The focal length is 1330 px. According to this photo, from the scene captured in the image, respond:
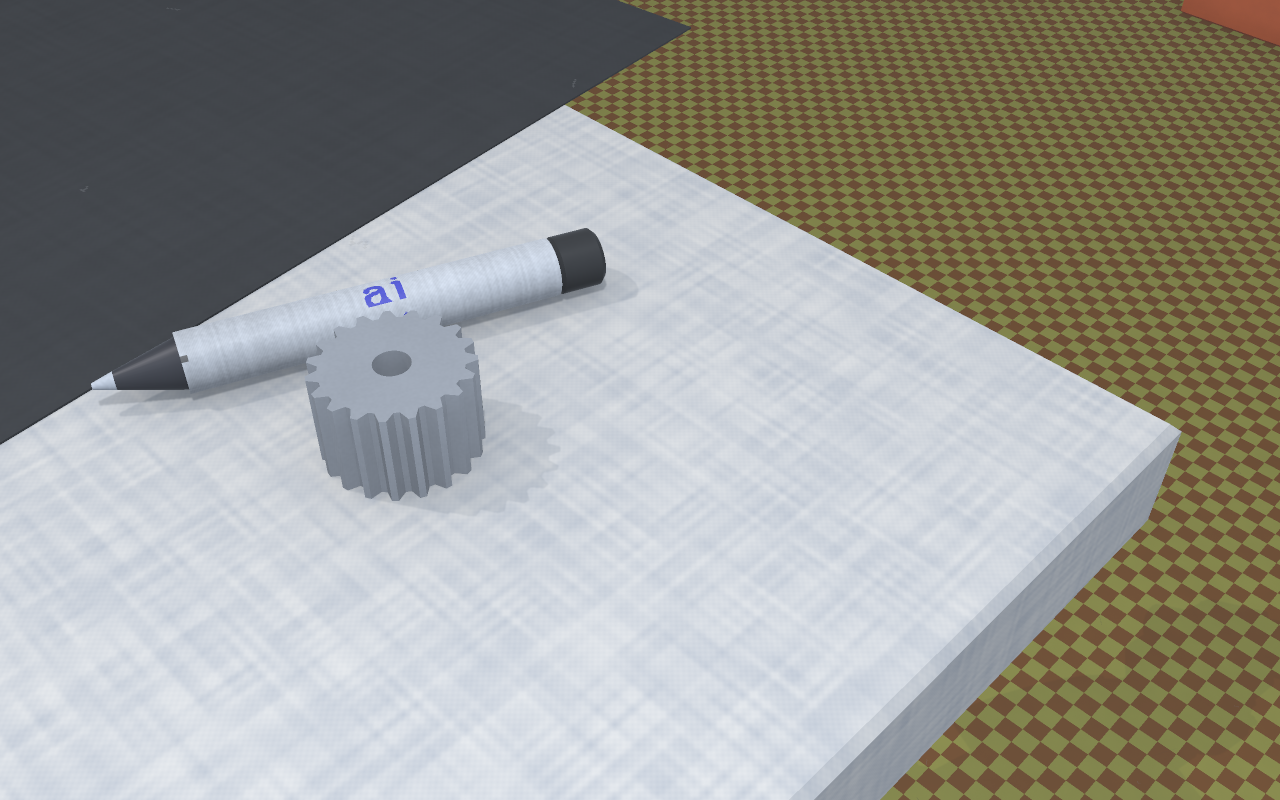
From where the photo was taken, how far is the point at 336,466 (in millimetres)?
244

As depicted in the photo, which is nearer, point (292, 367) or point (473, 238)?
point (292, 367)

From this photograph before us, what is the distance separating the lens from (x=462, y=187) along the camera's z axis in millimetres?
317

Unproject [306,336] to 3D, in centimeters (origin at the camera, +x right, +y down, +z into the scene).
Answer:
(-6.5, -1.2, 26.1)

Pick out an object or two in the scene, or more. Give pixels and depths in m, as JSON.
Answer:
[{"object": "marker", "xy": [318, 316], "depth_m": 0.262}]

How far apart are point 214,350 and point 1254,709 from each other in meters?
1.096

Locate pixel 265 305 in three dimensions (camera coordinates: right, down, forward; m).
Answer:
(-0.080, -0.020, 0.283)

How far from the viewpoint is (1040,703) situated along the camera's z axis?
44.55 inches

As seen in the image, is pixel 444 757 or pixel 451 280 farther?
pixel 451 280

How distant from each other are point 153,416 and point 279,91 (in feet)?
0.411

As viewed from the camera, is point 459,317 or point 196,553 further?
point 459,317

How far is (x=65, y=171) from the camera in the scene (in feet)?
1.051

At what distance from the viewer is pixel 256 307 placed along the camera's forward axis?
282 mm

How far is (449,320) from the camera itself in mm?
273

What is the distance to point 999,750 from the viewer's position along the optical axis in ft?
3.599

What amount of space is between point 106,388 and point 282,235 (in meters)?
0.062

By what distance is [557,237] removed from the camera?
0.281 metres

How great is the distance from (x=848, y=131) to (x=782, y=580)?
5.468 ft
